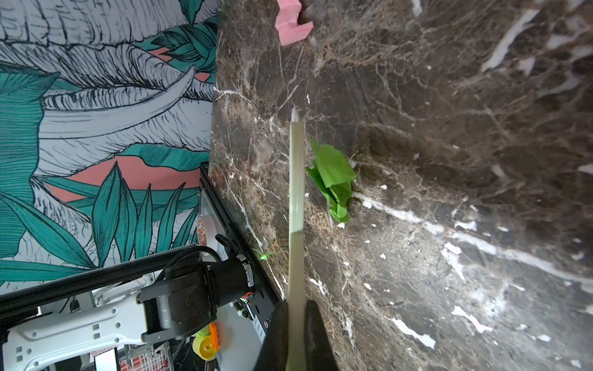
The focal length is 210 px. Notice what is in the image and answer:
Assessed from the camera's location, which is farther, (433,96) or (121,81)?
(121,81)

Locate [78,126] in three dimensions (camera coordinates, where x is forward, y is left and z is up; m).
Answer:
(0.383, 0.397, 0.115)

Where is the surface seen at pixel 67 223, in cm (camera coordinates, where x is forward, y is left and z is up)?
(45.4, 49.5, -6.2)

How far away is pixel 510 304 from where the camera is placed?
4.55 inches

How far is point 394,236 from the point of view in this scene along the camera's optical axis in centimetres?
16.3

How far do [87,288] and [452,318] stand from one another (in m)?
0.748

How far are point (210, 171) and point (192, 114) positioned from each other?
12.9 centimetres

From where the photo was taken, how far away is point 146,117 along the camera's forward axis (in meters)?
0.436

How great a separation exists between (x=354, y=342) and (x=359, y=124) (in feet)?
0.640

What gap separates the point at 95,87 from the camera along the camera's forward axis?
0.370 metres

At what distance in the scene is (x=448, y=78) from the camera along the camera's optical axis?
0.414 ft

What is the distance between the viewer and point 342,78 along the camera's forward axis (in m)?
0.184

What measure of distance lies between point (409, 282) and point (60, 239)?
26.74 inches

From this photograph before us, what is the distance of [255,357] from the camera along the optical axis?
39.8 centimetres

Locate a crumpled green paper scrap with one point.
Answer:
(335, 179)

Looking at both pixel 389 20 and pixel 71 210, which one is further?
pixel 71 210

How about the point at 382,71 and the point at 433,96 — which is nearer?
the point at 433,96

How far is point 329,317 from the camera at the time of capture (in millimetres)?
231
